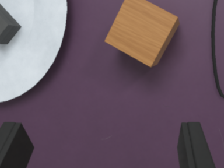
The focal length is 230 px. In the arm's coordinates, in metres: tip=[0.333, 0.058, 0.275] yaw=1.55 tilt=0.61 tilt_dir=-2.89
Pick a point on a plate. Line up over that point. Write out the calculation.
Plate: pixel (26, 0)
Spot straight below the gripper: (154, 83)
Gap right in the image ≈ -0.164 m
Gap up in the image ≈ 0.103 m
Image right, in the arm's axes = (cos(yaw), sin(yaw)) = (cos(1.55), sin(1.55)) = (0.021, 1.000)
Image up, in the arm's axes = (-sin(yaw), cos(yaw)) = (-1.000, 0.021)
Move = gap right × image right + gap up × image up = -0.164 × (0.021, 1.000) + 0.103 × (-1.000, 0.021) = (-0.106, -0.162) m
Target = tip + move = (0.333, 0.058) + (-0.106, -0.162) = (0.227, -0.104) m
Length of the move = √((-0.106)² + (-0.162)²) = 0.194 m
Already lined up (within 0.02 m)? 0.194 ≥ 0.02, so no
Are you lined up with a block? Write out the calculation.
Block: pixel (142, 30)
Spot straight below the gripper: (154, 83)
Gap right in the image ≈ -0.005 m
Gap up in the image ≈ 0.058 m
Image right, in the arm's axes = (cos(yaw), sin(yaw)) = (cos(1.55), sin(1.55)) = (0.021, 1.000)
Image up, in the arm's axes = (-sin(yaw), cos(yaw)) = (-1.000, 0.021)
Move = gap right × image right + gap up × image up = -0.005 × (0.021, 1.000) + 0.058 × (-1.000, 0.021) = (-0.058, -0.004) m
Target = tip + move = (0.333, 0.058) + (-0.058, -0.004) = (0.275, 0.054) m
Length of the move = √((-0.058)² + (-0.004)²) = 0.058 m
Lined up (within 0.02 m)? 0.058 ≥ 0.02, so no
